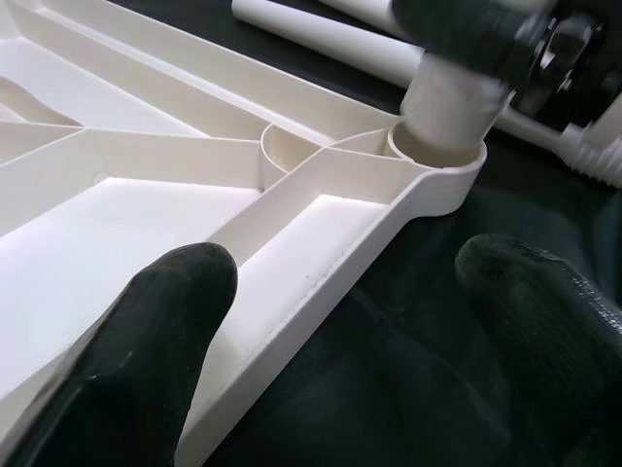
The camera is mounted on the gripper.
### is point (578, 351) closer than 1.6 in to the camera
Nope.

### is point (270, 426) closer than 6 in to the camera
Yep.

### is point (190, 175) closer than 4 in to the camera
Nope.

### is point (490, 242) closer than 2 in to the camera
Nope.

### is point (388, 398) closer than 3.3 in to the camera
Nope.

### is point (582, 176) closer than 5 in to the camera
Nope.

